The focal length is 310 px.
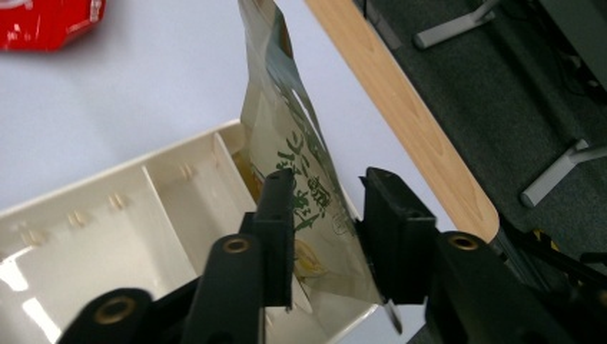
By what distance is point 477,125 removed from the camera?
130.1cm

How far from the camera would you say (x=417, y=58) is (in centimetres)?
129.0

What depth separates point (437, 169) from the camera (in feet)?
1.137

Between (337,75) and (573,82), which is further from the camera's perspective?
(573,82)

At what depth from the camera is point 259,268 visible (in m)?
0.062

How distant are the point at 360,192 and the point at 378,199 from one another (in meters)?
0.204

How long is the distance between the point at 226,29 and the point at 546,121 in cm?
167.5

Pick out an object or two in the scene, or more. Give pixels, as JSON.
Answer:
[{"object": "pale green foil packet", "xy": [301, 165]}]

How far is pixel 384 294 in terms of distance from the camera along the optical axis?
84mm

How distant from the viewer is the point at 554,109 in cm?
147.8

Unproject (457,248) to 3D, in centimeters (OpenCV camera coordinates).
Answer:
(3.4, 1.6, 6.7)

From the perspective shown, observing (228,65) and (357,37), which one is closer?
(228,65)

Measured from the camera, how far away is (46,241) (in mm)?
202

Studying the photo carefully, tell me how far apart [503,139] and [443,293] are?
1520 millimetres

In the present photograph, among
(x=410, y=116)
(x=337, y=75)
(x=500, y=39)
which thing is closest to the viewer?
(x=337, y=75)

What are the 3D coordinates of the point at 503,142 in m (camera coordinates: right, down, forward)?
(0.861, -0.131, 1.323)

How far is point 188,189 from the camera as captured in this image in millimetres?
239

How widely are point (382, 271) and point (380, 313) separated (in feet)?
0.706
